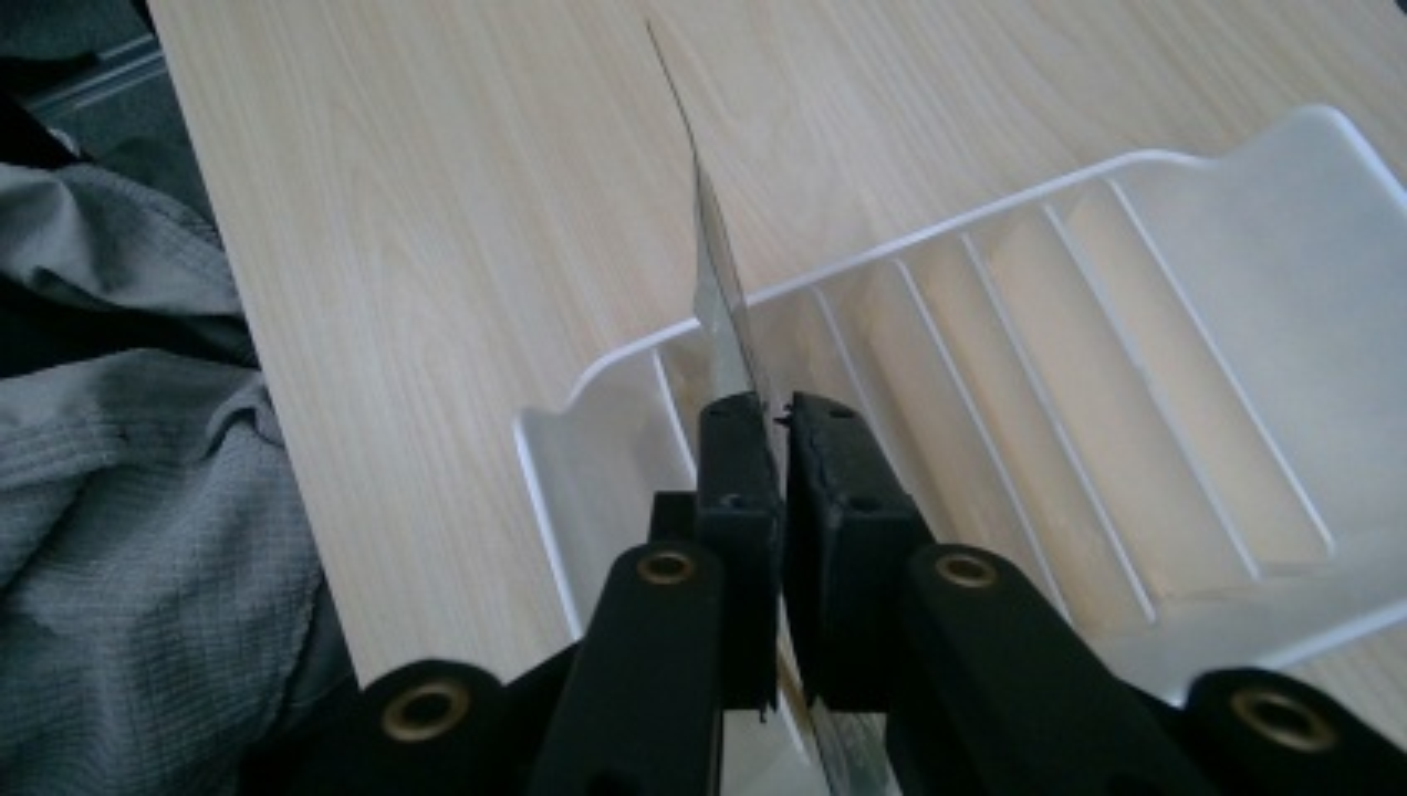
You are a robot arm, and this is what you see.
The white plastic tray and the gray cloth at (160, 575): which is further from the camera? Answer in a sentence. Comparing the gray cloth at (160, 575) and the white plastic tray, the more distant object is the gray cloth.
